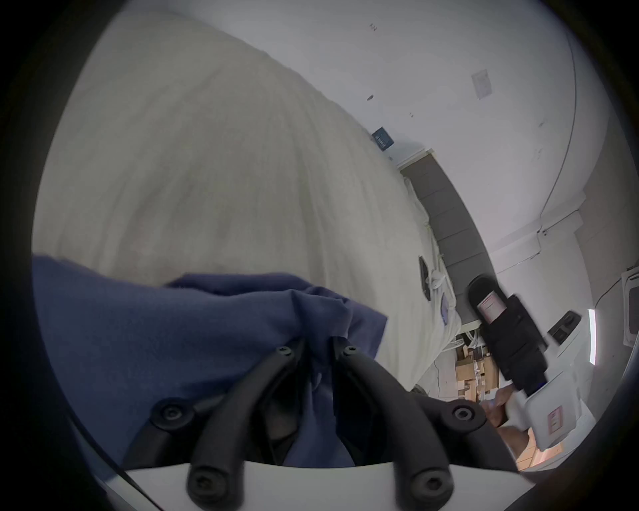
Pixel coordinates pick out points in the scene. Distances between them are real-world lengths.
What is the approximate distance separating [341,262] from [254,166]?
152 mm

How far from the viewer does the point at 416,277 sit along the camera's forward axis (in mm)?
503

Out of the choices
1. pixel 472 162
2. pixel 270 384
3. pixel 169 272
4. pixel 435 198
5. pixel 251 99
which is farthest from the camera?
pixel 472 162

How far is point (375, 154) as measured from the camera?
2.491 feet

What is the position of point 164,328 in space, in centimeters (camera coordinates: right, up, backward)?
(-7.5, -3.5, -6.6)

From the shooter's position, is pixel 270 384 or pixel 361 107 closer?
pixel 270 384

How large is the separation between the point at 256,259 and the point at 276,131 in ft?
0.663

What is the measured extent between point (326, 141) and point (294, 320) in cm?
38.3

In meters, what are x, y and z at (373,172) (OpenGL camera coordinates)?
(0.174, 0.270, -0.559)

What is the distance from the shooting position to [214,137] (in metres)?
0.147

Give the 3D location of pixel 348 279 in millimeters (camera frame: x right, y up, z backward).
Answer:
(36, -30, -237)

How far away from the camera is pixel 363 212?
354 mm

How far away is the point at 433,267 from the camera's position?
0.791 m

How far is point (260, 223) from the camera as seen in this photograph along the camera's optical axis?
0.533 ft

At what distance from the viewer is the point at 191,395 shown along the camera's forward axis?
0.208ft

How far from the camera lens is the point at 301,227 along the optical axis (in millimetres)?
203

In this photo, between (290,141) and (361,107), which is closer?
(290,141)

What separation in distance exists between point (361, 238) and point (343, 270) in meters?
0.094

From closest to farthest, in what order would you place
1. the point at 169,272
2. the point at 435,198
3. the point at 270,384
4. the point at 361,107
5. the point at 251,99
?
1. the point at 270,384
2. the point at 169,272
3. the point at 251,99
4. the point at 361,107
5. the point at 435,198

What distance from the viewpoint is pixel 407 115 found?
906 mm

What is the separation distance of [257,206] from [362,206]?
247 millimetres

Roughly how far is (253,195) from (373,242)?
242 mm

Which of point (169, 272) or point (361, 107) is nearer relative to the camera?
point (169, 272)
